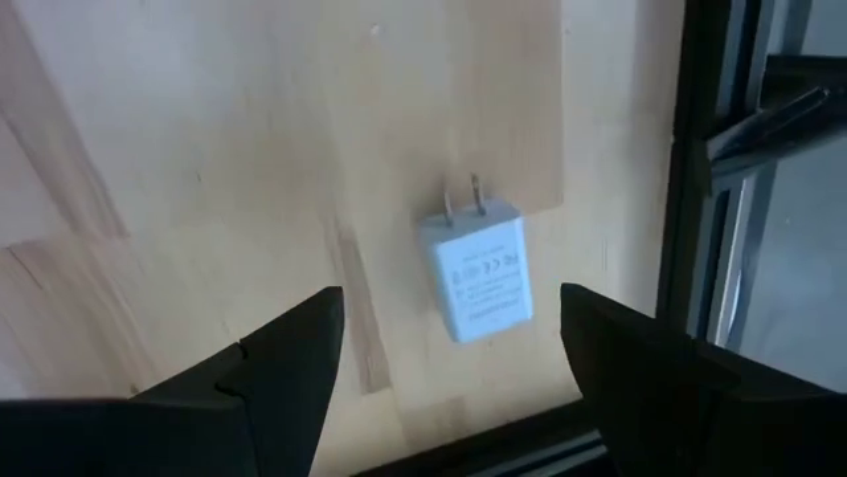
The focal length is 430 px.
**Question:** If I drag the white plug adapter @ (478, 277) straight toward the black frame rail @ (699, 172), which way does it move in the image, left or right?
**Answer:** Right

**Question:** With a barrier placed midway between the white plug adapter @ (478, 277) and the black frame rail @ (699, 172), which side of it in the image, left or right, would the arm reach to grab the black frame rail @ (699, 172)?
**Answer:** Right

